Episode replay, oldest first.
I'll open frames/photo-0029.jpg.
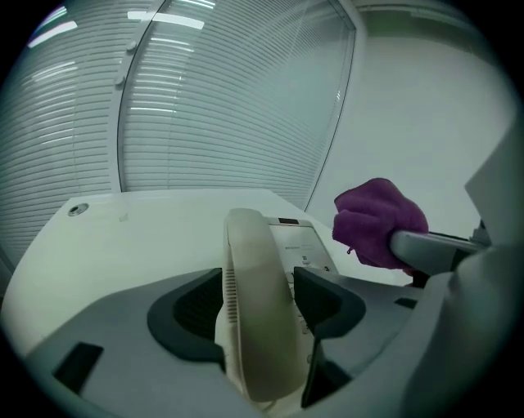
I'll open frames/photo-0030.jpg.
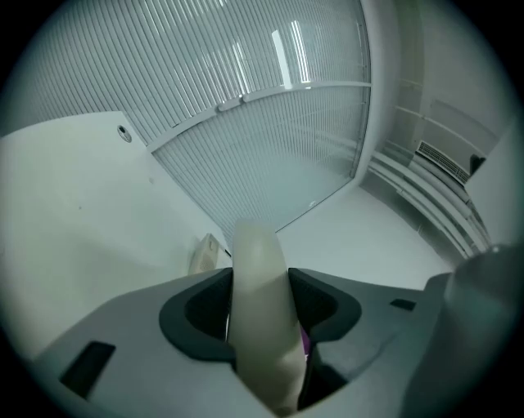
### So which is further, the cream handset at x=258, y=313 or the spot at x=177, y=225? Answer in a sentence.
Between the cream handset at x=258, y=313 and the spot at x=177, y=225, the more distant from the lens is the spot at x=177, y=225.

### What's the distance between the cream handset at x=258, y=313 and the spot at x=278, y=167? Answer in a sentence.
A string stretched from the cream handset at x=258, y=313 to the spot at x=278, y=167 would measure 0.778 m.

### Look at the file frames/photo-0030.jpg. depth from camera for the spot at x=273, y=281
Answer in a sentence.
The distance between the camera and the spot at x=273, y=281 comes out to 0.091 m.

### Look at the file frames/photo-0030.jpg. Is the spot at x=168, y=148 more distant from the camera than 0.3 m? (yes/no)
yes

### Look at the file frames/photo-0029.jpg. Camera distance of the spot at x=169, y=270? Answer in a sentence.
The spot at x=169, y=270 lies at roughly 0.146 m from the camera.

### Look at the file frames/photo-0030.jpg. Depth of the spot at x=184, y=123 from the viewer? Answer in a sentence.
The estimated depth of the spot at x=184, y=123 from the camera is 0.368 m.

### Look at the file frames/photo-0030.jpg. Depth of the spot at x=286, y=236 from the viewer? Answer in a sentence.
The distance between the camera and the spot at x=286, y=236 comes out to 1.257 m.

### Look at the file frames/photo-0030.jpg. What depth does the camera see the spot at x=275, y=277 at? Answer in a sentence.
The spot at x=275, y=277 has a depth from the camera of 0.094 m.

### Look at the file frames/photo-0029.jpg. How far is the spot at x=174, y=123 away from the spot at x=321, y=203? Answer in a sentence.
The straight-line distance between the spot at x=174, y=123 and the spot at x=321, y=203 is 1.010 m.

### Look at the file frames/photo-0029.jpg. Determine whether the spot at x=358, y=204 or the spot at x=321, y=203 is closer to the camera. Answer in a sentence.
In the comparison between the spot at x=358, y=204 and the spot at x=321, y=203, the closer to the camera is the spot at x=358, y=204.

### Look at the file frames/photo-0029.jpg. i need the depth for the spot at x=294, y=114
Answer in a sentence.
The camera is separated from the spot at x=294, y=114 by 0.515 m.

